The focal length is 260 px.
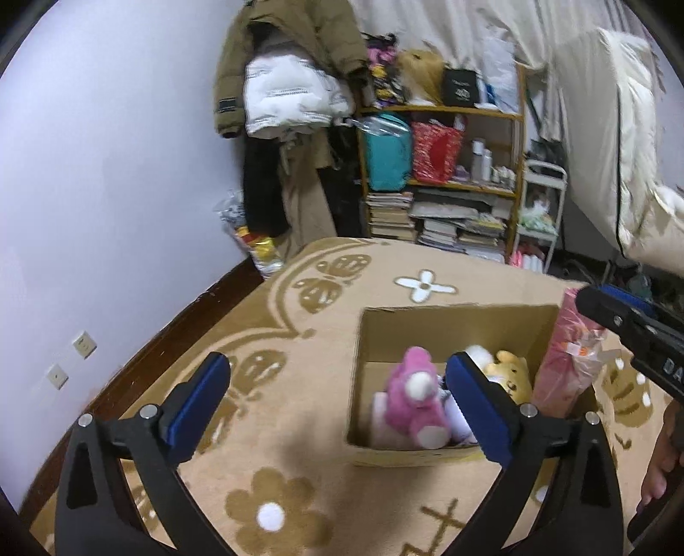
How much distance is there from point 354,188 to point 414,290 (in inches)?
33.86

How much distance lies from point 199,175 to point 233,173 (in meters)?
0.189

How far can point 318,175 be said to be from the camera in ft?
3.644

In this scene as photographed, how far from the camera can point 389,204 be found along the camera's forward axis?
1.103 m

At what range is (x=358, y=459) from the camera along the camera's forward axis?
0.203m

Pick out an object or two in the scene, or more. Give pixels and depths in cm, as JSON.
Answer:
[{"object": "yellow plush bear", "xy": [513, 374], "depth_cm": 22.2}, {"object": "cardboard box", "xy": [453, 338], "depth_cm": 28.6}, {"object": "pink plush rabbit", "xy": [417, 400], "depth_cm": 15.9}]

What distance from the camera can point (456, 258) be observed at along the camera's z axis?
53.2cm

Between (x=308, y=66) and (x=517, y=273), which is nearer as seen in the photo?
(x=517, y=273)

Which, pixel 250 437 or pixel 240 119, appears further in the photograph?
pixel 240 119

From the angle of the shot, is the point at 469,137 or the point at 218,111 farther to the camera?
the point at 469,137

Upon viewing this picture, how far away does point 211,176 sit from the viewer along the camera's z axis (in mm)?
1038

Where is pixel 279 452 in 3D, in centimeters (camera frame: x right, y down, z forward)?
(-6.9, 20.1, 25.5)

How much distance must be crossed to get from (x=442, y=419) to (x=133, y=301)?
3.790ft

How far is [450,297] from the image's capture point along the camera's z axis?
0.426m

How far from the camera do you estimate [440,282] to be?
467 mm

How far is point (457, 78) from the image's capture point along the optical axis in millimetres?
710

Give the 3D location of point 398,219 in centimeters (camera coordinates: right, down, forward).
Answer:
(26.5, -26.7, 113.6)

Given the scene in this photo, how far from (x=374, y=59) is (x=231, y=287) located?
124.9 cm
